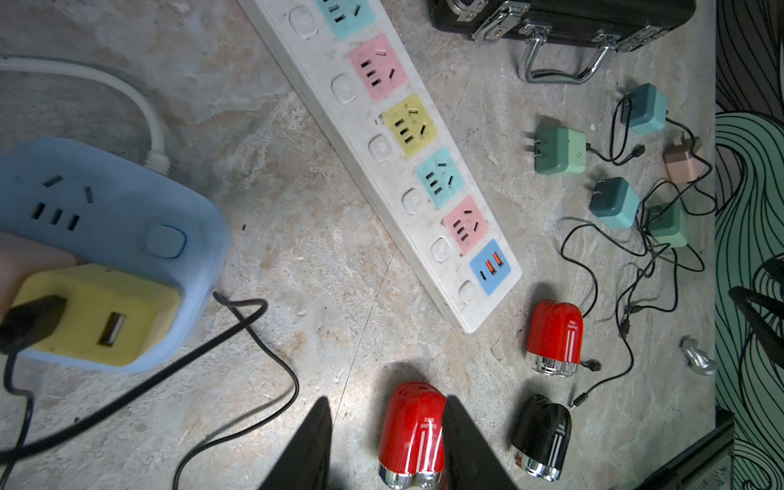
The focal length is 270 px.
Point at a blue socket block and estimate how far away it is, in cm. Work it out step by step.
Position in the image: (616, 199)
Endpoints: (593, 196), (637, 208)
Span in pixels = sqrt((637 - 593)^2 + (208 - 196)^2) = 46 px
Physical span: about 5.0 cm
Distance from the camera = focal length * physical span / span in pixels = 270 * 5.0 / 46 = 29.3 cm
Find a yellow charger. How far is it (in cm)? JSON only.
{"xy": [121, 308], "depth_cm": 10.7}
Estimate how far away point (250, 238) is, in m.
0.190
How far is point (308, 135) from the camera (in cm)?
20.4
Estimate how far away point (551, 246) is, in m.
0.305
